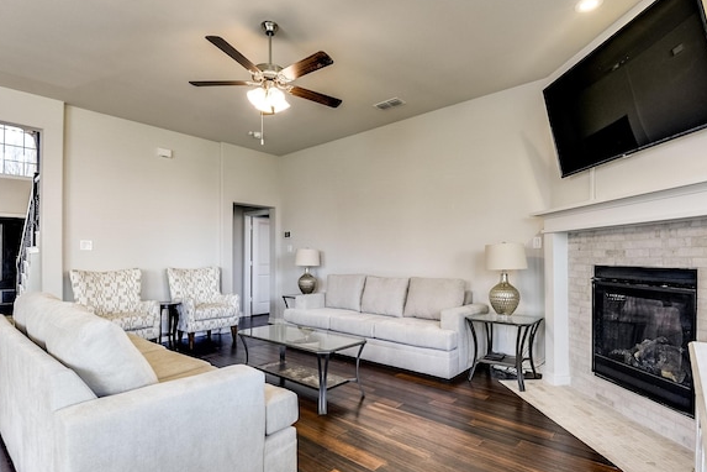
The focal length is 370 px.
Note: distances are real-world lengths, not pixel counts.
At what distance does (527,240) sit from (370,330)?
189 cm

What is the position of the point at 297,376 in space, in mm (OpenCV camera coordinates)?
(-479, 1215, 3211)

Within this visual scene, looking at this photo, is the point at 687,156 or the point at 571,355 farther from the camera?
the point at 571,355

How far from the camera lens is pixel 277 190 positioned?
6.70 meters

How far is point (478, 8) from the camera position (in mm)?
2683

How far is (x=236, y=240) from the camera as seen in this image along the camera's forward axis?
7.12 meters

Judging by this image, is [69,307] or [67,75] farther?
[67,75]

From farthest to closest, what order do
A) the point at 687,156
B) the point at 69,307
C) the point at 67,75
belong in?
the point at 67,75, the point at 687,156, the point at 69,307

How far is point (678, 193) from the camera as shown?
217 centimetres

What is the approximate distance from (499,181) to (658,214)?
1.84 metres

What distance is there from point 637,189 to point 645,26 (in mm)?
1031

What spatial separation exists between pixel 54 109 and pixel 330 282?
12.7 ft

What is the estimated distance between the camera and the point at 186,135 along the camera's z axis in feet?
18.4

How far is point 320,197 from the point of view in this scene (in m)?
6.06

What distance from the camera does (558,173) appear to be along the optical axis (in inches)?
141

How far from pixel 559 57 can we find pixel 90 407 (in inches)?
159

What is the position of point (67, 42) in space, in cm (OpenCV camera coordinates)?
(-238, -160, 317)

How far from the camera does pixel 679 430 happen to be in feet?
7.32

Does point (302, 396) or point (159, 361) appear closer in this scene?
point (159, 361)

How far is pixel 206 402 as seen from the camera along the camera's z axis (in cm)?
152

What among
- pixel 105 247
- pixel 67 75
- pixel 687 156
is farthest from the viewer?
pixel 105 247

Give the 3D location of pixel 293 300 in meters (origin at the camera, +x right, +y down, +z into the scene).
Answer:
(-1.00, 1.08, 6.19)

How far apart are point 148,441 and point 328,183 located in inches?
191
